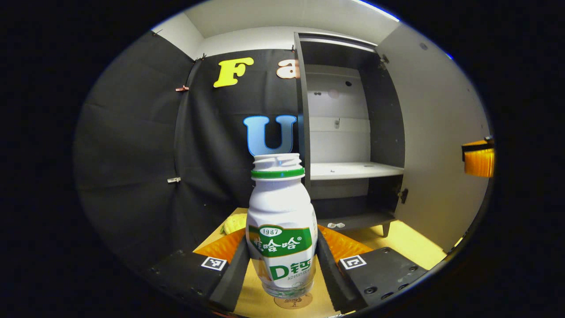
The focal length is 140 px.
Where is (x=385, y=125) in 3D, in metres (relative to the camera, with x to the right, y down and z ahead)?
(0.441, -0.169, 0.463)

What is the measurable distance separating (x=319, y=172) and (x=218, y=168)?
662mm

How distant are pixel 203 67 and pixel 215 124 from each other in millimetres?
626

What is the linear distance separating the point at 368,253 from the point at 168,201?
3.524ft

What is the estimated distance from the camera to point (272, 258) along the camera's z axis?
3.23 inches

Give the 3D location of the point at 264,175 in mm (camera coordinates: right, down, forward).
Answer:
(-12, 11, 96)

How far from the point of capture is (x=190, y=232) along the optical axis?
827mm

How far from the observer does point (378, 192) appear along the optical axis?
0.519m

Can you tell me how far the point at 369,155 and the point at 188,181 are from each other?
3.672 feet

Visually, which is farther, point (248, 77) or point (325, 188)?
point (248, 77)

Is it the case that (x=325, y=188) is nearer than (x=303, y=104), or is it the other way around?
(x=303, y=104)

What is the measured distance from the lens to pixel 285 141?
83.2 cm

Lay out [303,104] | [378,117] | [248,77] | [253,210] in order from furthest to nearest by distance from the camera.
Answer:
[248,77] > [378,117] > [303,104] > [253,210]

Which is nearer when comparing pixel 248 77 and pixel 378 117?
pixel 378 117

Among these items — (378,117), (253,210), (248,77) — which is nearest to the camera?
(253,210)

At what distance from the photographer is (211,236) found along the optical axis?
0.484m

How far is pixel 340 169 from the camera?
44.1 centimetres

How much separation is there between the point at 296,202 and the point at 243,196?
2.722 ft

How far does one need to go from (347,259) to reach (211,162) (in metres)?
0.915

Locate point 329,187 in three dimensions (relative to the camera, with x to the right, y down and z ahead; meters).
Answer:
(0.231, 0.150, 0.638)

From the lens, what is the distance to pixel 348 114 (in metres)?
0.614

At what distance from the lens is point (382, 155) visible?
50.5 cm

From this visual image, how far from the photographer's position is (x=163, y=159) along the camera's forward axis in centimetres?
69.4
